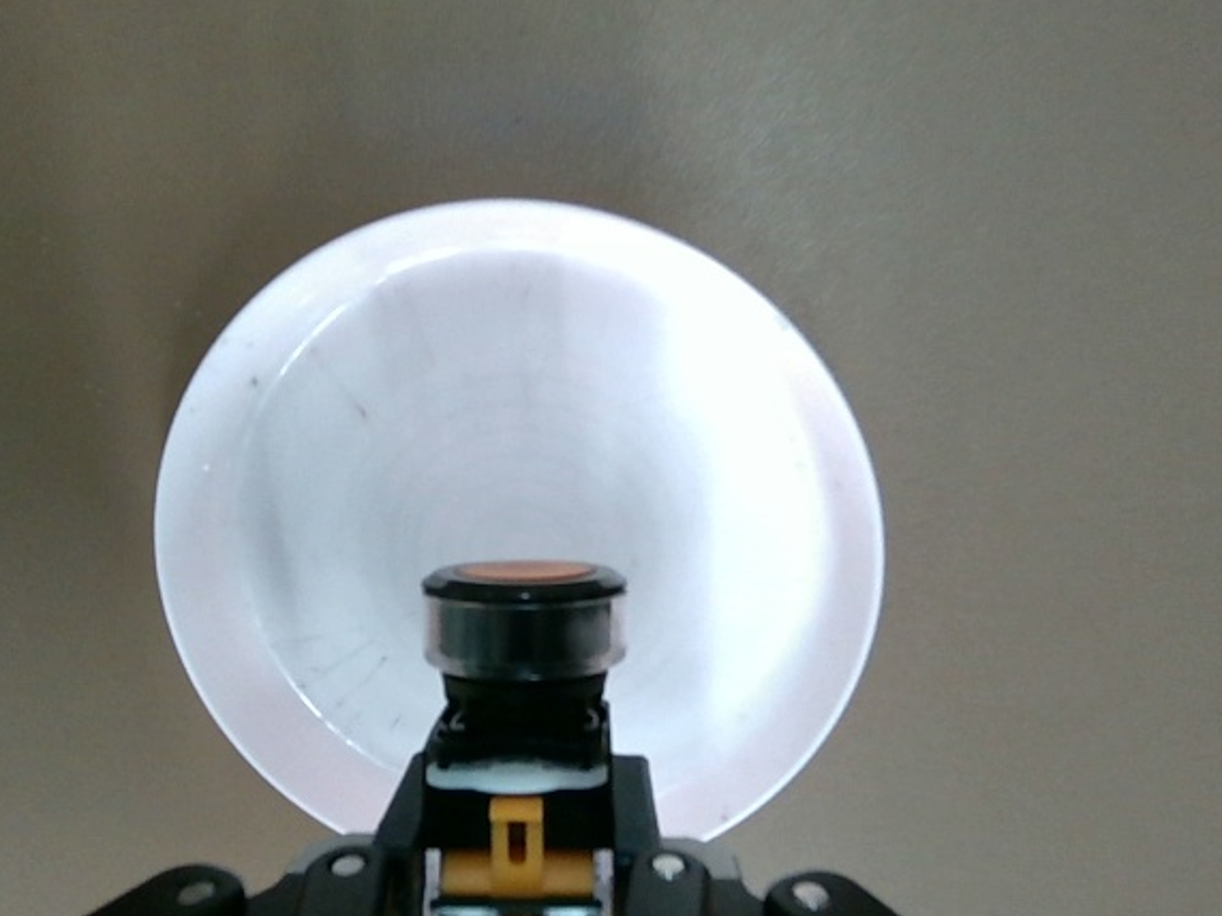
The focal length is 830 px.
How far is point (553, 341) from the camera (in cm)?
20.4
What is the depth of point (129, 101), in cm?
19.6
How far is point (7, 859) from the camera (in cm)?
26.1
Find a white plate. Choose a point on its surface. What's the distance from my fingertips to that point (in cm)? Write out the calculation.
Where the fingertips would meet: pixel (535, 807), depth ≈ 16.4 cm
White plate: pixel (486, 379), depth ≈ 20.7 cm
Ahead = object depth - fingertip depth = 20.7 - 16.4 = 4.3 cm
Right of the fingertips ≈ -1.5 cm
Down from the fingertips ≈ -9.1 cm
Distance = √(ahead² + right² + down²) = √(4.3² + (-1.5)² + (-9.1)²) = 10.2 cm
